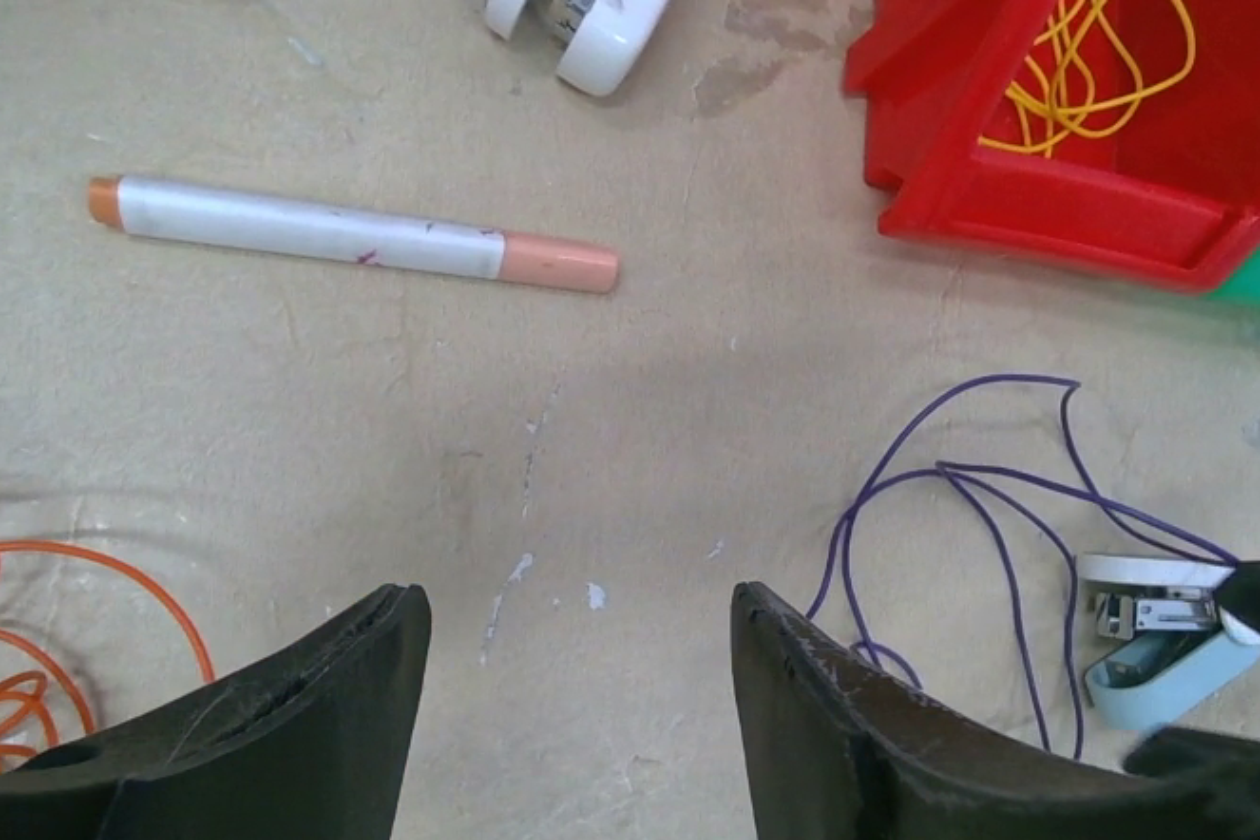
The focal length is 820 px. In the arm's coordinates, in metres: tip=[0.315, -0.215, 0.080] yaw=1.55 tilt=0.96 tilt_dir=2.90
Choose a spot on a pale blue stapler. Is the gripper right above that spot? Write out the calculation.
Pale blue stapler: pixel (1160, 639)
Spot straight below the gripper: (507, 583)
Error right in the picture ~ 0.214 m
Error up in the picture ~ -0.021 m
Picture right, in the arm's axes = (cos(yaw), sin(yaw)) = (cos(1.55), sin(1.55)) = (0.021, 1.000)
Picture up, in the arm's axes = (-sin(yaw), cos(yaw)) = (-1.000, 0.021)
Move = error right * picture right + error up * picture up = 0.214 * (0.021, 1.000) + (-0.021) * (-1.000, 0.021) = (0.025, 0.214) m
Goal = tip + move = (0.315, -0.215) + (0.025, 0.214) = (0.340, -0.001) m
Distance to move = sqrt(0.025**2 + 0.214**2) = 0.215 m
Lined up (within 0.02 m)? 0.215 >= 0.02, so no
